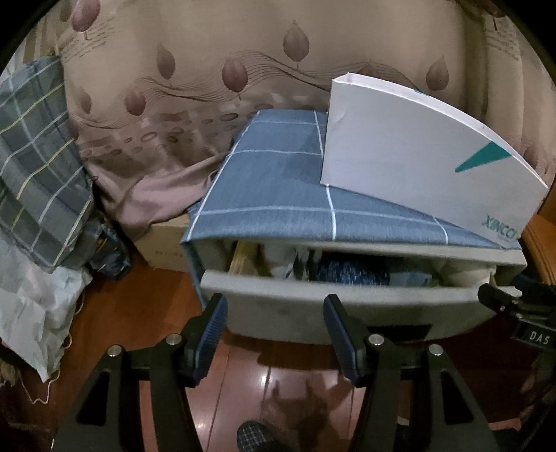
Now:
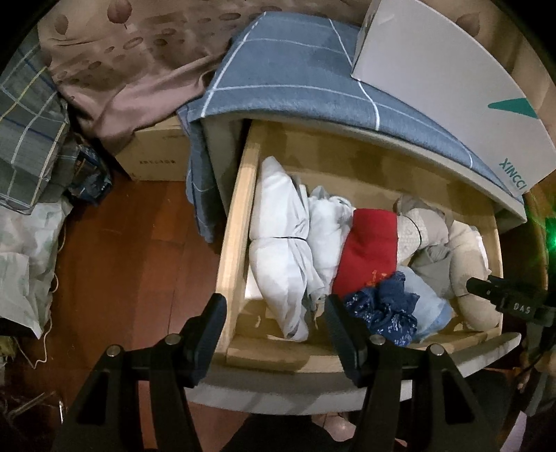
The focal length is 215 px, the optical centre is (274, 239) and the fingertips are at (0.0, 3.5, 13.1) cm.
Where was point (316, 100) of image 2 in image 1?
[276, 222]
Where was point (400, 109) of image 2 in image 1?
[364, 208]
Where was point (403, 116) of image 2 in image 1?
[363, 217]
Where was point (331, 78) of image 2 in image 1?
[299, 190]
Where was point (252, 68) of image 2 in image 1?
[232, 187]
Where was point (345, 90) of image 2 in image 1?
[308, 203]
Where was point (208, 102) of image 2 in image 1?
[193, 227]
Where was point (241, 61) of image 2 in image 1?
[225, 179]
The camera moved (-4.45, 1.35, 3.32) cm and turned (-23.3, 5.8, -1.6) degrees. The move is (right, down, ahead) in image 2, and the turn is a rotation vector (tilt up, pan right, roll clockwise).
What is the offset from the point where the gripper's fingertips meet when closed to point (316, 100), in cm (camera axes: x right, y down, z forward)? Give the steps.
In image 1: (276, 222)
Lens distortion: too large to triangulate
Depth by eye ≈ 13.0 cm
Right of the camera ≈ 3.0 cm
Down from the camera ≈ -10.1 cm
Offset = (right, down, depth) - fingertips = (3.0, -10.1, 13.0) - (0.0, 3.5, 13.1) = (3.0, -13.6, -0.1) cm
Would the fingertips close on that exact spot? no
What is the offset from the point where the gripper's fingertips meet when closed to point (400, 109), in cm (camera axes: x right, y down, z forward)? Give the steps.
In image 1: (364, 208)
Lens distortion: too large to triangulate
Depth by eye ≈ 14.5 cm
Right of the camera ≈ 11.6 cm
Down from the camera ≈ -12.0 cm
Offset = (right, down, depth) - fingertips = (11.6, -12.0, 14.5) - (0.0, 3.5, 13.1) = (11.6, -15.5, 1.4) cm
Would the fingertips close on that exact spot? no
